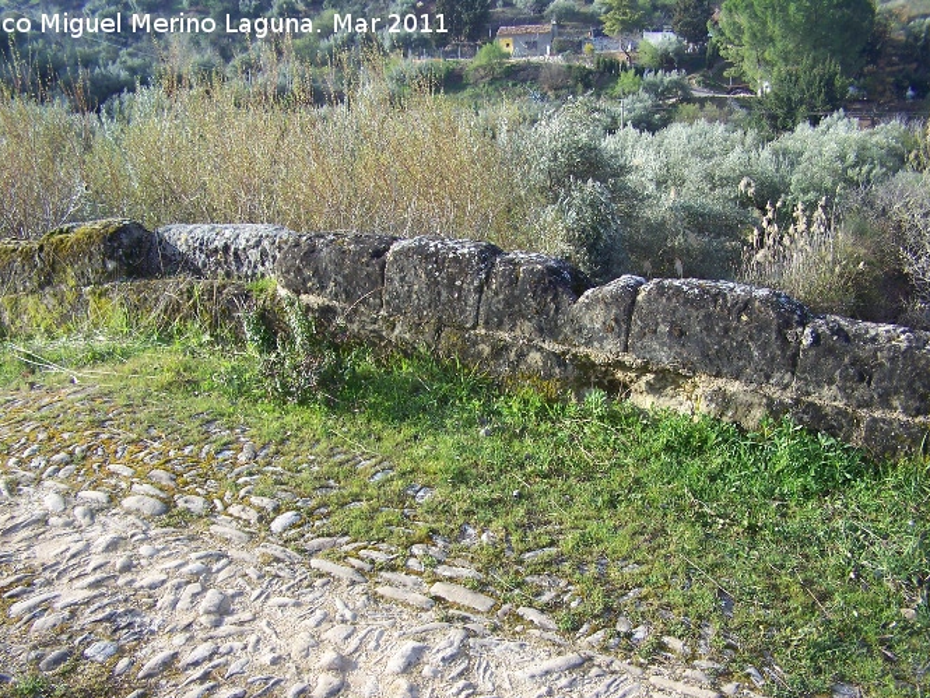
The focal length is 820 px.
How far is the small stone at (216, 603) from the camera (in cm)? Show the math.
Edge pixels: (198, 604), (230, 604)
True size ~ 11.4 cm
Size in pixels = 230 - 198 = 32 px
Distance = focal length * true size / size in pixels = 820 * 11.4 / 32 = 292.1 cm
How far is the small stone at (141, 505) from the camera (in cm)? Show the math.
Edge pixels: (122, 499), (167, 511)
True size ~ 19.7 cm
Size in pixels = sqrt((167 - 122)**2 + (511 - 499)**2) = 47 px
Distance = focal length * true size / size in pixels = 820 * 19.7 / 47 = 343.7 cm
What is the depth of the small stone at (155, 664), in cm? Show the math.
Edge pixels: (138, 678), (176, 650)
True size ~ 15.2 cm
Size in pixels = sqrt((176 - 138)**2 + (678 - 650)**2) = 47 px
Distance = focal length * true size / size in pixels = 820 * 15.2 / 47 = 265.2 cm
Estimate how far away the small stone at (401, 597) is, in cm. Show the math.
Edge pixels: (375, 588), (434, 605)
True size ~ 21.4 cm
Size in pixels = sqrt((434 - 375)**2 + (605 - 588)**2) = 61 px
Distance = focal length * true size / size in pixels = 820 * 21.4 / 61 = 287.7 cm
